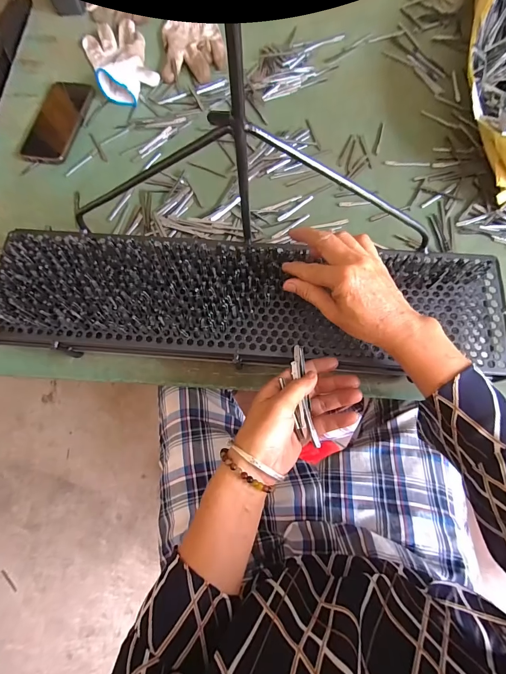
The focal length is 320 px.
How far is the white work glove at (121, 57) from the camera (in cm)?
55.9
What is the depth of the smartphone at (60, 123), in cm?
54.1
